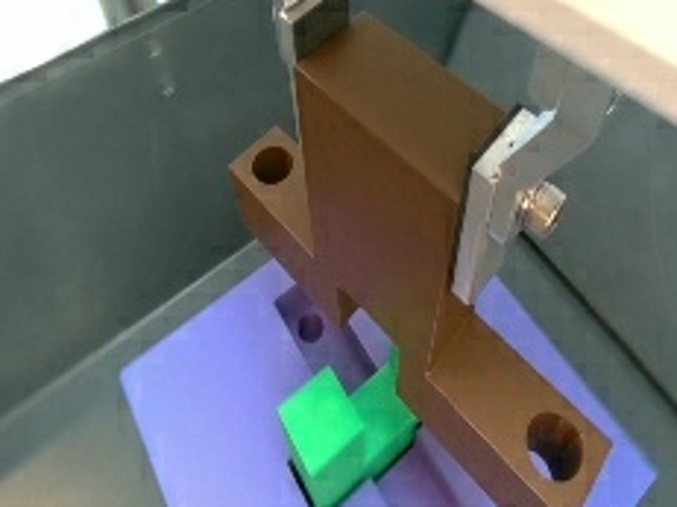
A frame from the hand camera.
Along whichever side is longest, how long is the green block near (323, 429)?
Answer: 5.6 cm.
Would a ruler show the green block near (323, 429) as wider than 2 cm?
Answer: Yes.
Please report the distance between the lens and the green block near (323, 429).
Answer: 21.1 cm.
